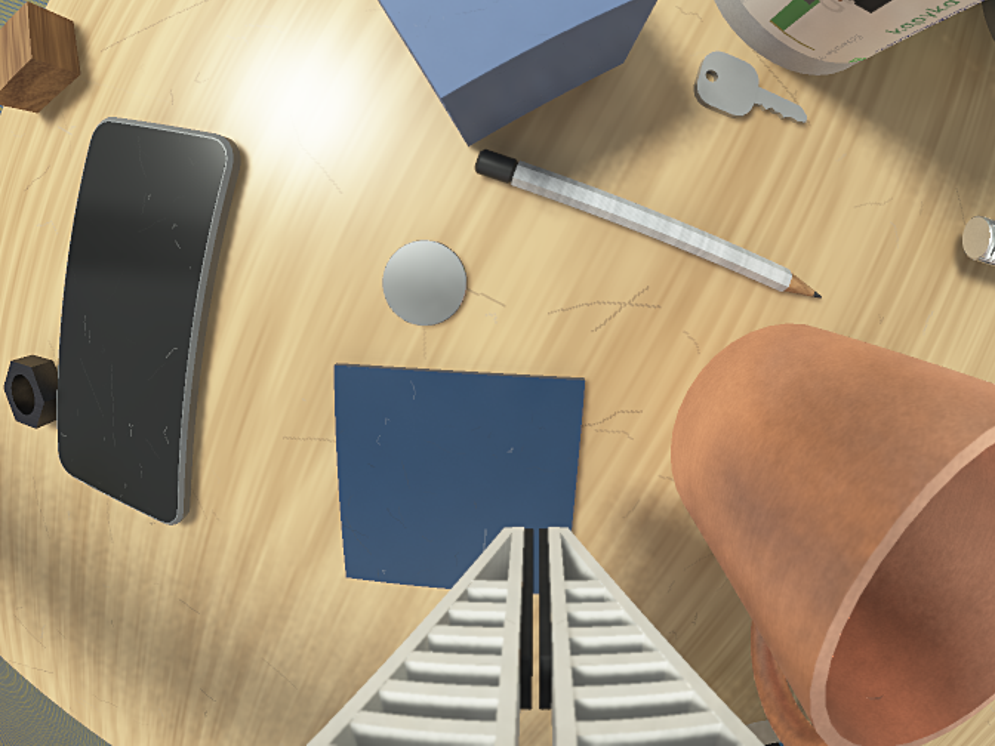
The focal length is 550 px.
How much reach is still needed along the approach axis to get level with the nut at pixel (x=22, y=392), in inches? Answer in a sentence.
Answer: The gripper's remaining advance to be level with the nut at pixel (x=22, y=392) is 2.3 in.
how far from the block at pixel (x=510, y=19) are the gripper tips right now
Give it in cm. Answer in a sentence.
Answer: The straight-line distance between the gripper tips and the block at pixel (x=510, y=19) is 10.7 cm.
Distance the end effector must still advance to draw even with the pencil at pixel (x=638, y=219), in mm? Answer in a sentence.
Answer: Along where the gripper points, the separation between its tips and the pencil at pixel (x=638, y=219) is 65 mm.
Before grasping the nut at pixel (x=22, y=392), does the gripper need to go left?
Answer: yes
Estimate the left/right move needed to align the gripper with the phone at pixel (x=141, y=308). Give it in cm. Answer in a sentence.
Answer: The side offset from the fingertips to the phone at pixel (x=141, y=308) works out to 13.3 cm to the left.
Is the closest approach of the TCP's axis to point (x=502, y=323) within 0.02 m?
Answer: no
